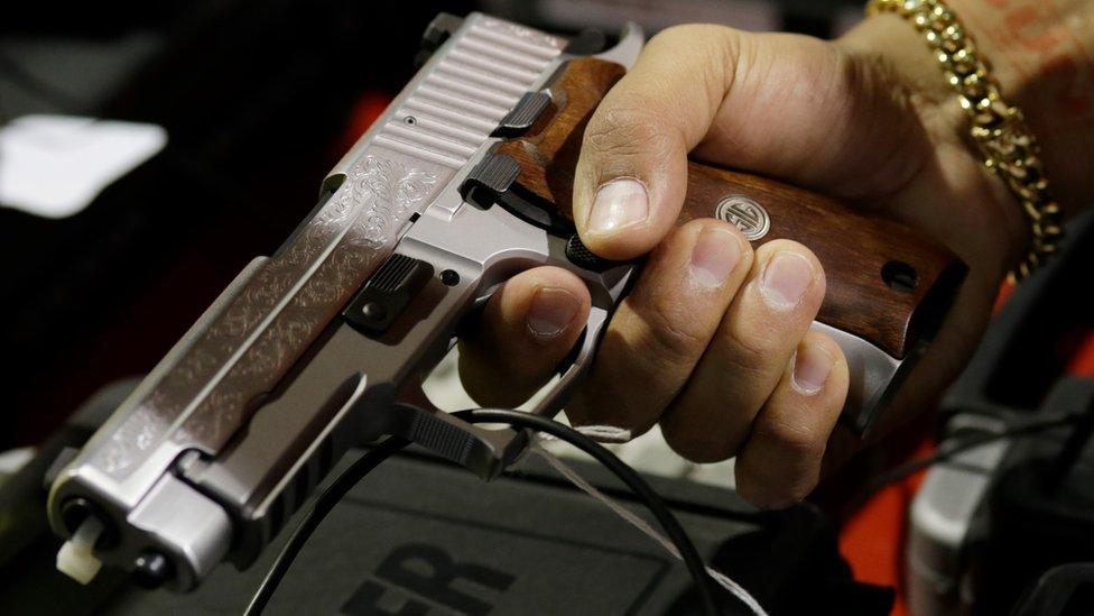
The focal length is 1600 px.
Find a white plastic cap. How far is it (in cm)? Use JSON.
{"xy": [81, 552], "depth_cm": 28.9}
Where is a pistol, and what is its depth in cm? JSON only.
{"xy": [411, 303], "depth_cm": 32.9}
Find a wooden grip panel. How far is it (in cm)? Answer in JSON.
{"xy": [838, 233], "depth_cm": 36.1}
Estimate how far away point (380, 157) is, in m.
0.36
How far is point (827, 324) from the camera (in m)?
0.36
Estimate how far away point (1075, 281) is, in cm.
52.2
